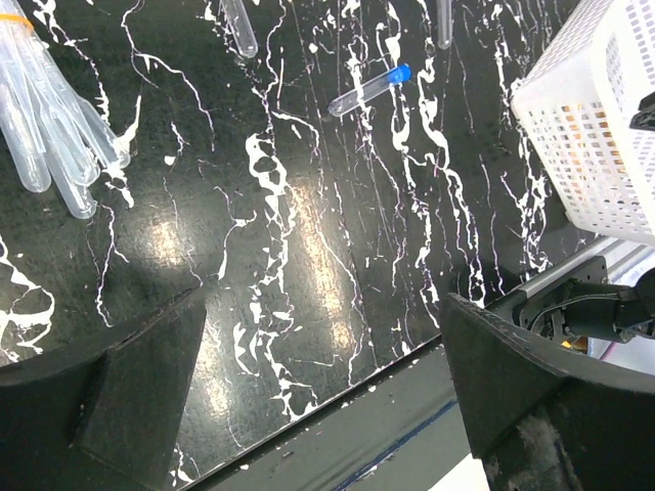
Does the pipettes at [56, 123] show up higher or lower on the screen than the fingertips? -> The pipettes at [56, 123] is higher in the shot.
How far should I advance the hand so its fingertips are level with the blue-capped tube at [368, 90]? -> Looks like 21.9cm.
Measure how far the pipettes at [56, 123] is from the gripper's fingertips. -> The gap is 15.8cm.
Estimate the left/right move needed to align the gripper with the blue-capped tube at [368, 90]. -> My estimate is 3.2cm to the right.
